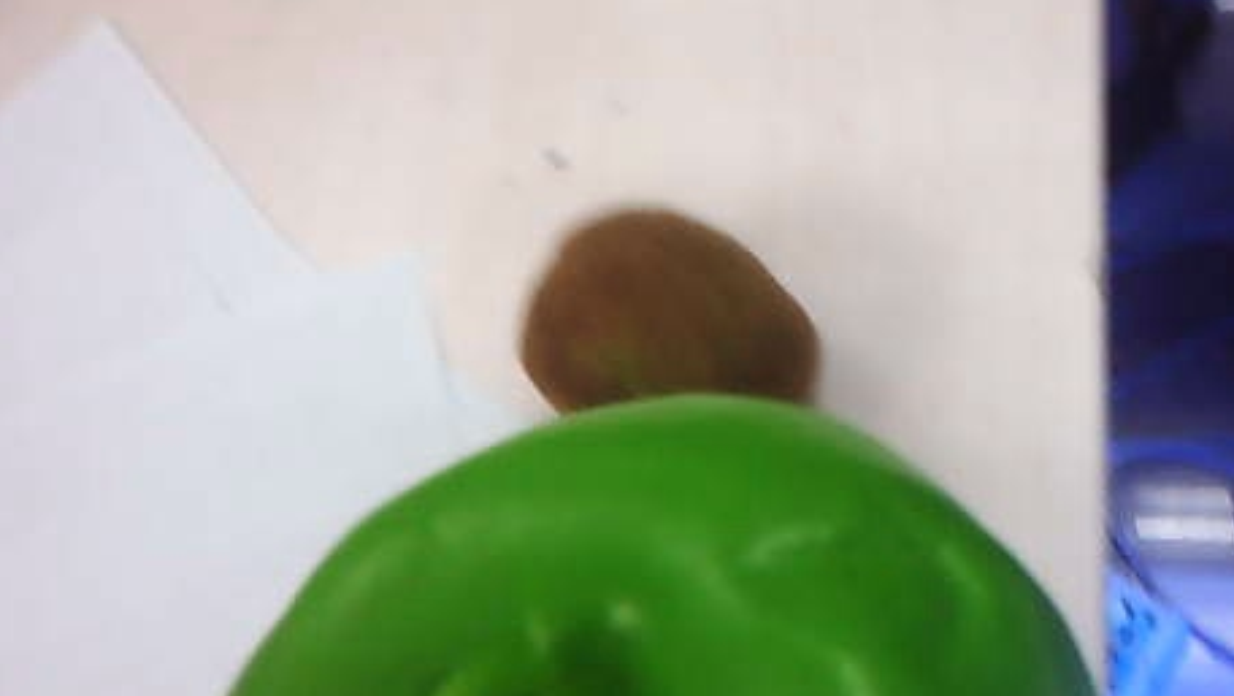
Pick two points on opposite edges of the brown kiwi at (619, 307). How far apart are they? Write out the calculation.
Physical span ≈ 6.1 cm
Endpoints: (524, 311), (797, 302)
Span in the image = √((797 − 524)² + (311 − 302)²) = 273 px
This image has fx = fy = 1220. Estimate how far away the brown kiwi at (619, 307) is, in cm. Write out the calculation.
Distance = focal length × physical span / span in the image = 1220 × 6.1 / 273 = 27.3 cm
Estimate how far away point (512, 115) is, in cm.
36.0
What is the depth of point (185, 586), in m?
0.318
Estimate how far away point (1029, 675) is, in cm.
9.5
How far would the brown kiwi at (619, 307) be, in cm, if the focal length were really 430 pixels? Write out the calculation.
Distance = focal length × physical span / span in the image = 430 × 6.1 / 273 = 9.6 cm
